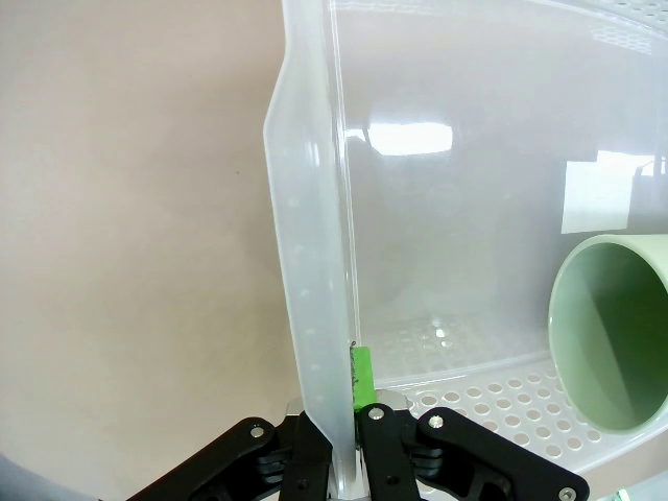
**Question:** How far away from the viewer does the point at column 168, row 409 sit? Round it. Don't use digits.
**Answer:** Twenty-two centimetres.

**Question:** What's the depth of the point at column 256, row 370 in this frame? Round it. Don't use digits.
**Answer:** Twenty-one centimetres.

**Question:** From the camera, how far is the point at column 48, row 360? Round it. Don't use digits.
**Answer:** Twenty-two centimetres.

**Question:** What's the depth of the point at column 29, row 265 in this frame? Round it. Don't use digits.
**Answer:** Nineteen centimetres.

